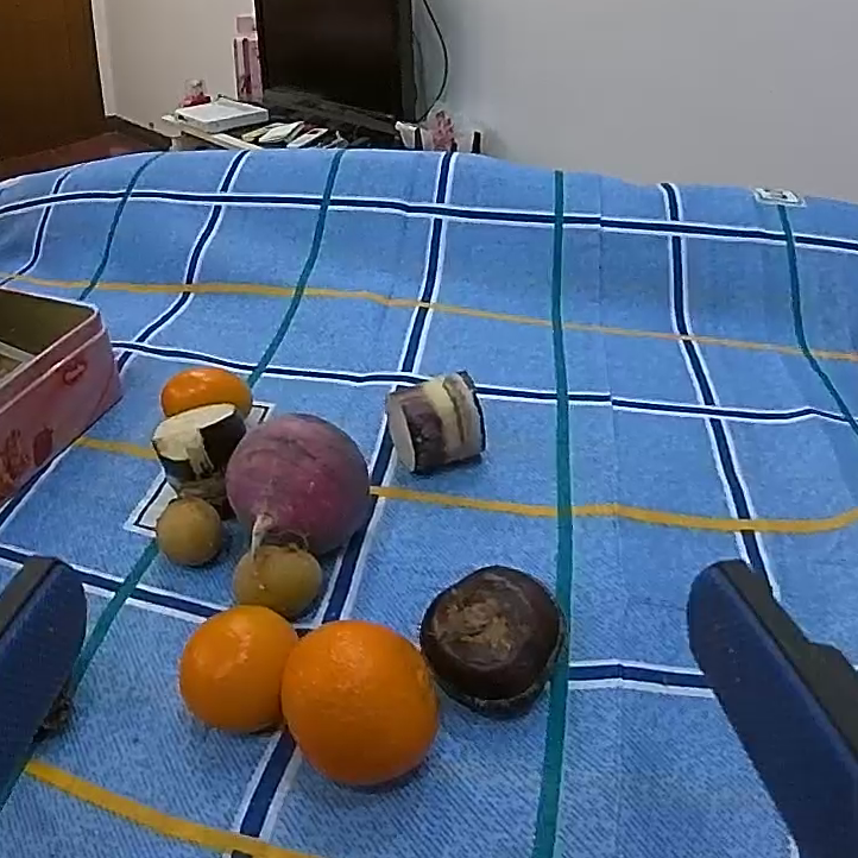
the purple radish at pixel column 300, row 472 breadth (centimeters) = 4.8
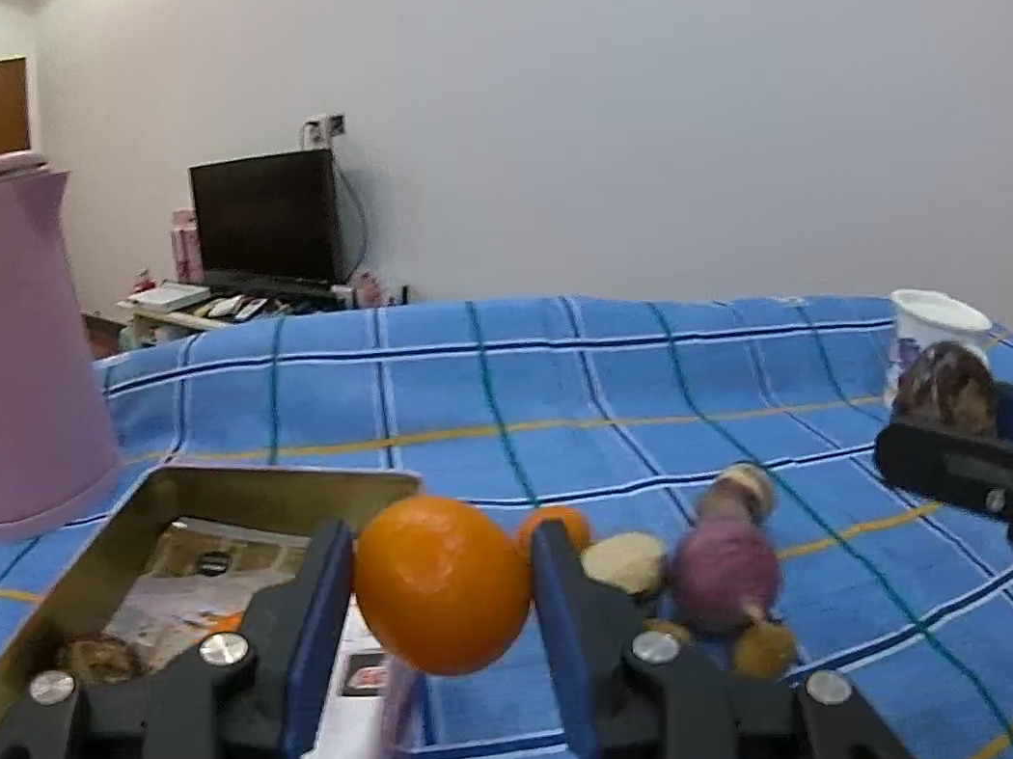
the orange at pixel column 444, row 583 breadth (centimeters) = 3.8
